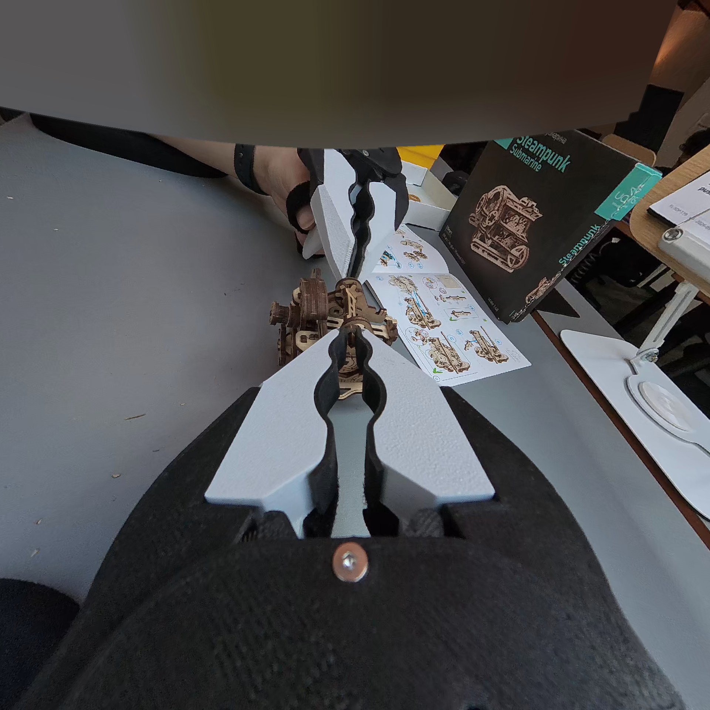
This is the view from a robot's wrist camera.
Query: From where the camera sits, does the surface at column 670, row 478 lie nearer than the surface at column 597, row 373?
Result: Yes.
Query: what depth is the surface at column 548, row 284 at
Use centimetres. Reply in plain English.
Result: About 30.8cm.
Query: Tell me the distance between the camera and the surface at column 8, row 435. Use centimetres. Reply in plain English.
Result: About 13.5cm from the camera.
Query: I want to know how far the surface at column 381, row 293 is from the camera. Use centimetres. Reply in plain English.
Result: Approximately 30.3cm.
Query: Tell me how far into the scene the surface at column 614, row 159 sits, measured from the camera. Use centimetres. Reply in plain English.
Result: Close to 24.7cm.
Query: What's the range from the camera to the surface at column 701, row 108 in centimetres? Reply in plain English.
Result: About 339.3cm from the camera.
